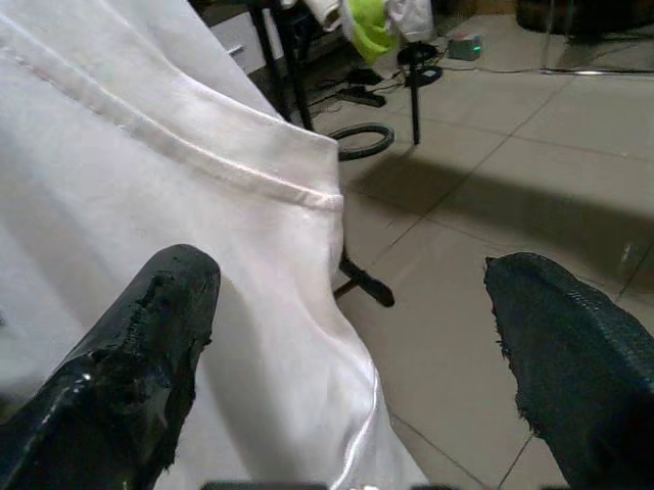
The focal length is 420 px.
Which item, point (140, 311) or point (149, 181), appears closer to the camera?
point (140, 311)

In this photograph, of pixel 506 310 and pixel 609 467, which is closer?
pixel 609 467

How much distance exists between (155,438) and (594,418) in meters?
0.069

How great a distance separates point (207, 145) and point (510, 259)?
11.1 cm

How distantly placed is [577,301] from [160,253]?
0.265 feet

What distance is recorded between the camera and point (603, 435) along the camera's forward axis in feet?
0.203

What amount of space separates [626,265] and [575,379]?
115.2 centimetres

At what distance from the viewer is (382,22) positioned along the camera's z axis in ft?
2.435

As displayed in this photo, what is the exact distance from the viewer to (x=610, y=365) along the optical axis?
0.200ft

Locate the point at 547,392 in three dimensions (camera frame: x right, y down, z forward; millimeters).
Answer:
(41, 29, 76)

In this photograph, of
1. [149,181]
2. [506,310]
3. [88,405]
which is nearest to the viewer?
[88,405]

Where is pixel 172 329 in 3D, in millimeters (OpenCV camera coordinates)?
(-27, 16, 71)

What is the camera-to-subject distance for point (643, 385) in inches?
2.22

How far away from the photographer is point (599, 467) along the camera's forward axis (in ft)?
0.214

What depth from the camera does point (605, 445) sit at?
0.204 feet

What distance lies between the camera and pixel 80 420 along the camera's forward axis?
0.055 m

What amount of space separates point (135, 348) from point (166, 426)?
0.050ft

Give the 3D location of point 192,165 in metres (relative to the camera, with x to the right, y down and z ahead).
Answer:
(-0.048, -0.026, 0.147)

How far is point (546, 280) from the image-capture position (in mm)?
79

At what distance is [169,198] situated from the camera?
0.137 m

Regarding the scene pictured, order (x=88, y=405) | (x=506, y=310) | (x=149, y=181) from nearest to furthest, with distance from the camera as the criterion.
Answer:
(x=88, y=405), (x=506, y=310), (x=149, y=181)

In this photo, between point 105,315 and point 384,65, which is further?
point 384,65

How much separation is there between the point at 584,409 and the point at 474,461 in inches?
37.56
